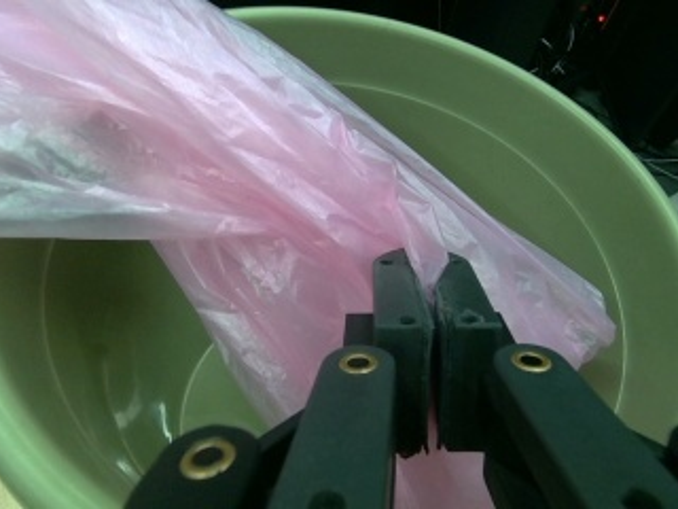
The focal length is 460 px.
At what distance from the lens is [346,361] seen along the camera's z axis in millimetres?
70

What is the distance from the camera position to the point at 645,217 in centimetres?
15.9

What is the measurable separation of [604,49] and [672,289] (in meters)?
2.035

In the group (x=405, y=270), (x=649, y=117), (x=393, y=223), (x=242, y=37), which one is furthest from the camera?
(x=649, y=117)

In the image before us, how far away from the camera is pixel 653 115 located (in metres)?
1.387

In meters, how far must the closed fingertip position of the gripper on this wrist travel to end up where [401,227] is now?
0.017

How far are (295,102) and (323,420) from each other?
0.102m

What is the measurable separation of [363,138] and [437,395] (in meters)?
0.078

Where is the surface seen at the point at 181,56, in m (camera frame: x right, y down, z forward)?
(-0.043, -0.055, 0.130)

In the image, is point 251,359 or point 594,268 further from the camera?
point 594,268

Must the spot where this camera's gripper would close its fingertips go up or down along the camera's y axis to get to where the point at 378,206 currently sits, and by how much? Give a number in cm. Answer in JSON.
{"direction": "up", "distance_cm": 1.9}

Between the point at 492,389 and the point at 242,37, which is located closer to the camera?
the point at 492,389

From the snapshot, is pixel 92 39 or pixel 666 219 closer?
pixel 92 39

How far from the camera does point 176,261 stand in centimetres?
12.9

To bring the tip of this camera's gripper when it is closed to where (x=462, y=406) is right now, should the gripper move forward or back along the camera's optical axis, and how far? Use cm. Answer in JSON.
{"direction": "back", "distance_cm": 3.4}

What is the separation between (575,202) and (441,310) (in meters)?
0.137

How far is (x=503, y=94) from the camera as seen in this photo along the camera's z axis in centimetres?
20.0

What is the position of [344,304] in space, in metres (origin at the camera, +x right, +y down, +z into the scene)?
(0.002, 0.014, 0.130)

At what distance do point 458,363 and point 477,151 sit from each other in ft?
0.542

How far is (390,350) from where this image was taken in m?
0.076

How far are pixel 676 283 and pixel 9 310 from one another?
0.607ft

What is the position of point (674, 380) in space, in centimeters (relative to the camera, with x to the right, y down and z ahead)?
(8.8, 3.3, 11.3)

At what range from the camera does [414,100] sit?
0.222 meters

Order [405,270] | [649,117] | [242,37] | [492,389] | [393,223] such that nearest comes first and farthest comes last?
[492,389] < [405,270] < [393,223] < [242,37] < [649,117]

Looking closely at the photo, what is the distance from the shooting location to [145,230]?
0.370 ft

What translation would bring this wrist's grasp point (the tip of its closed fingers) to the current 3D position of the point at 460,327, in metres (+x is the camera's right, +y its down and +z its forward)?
(0.001, 0.006, -0.036)

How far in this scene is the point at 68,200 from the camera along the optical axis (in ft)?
0.348
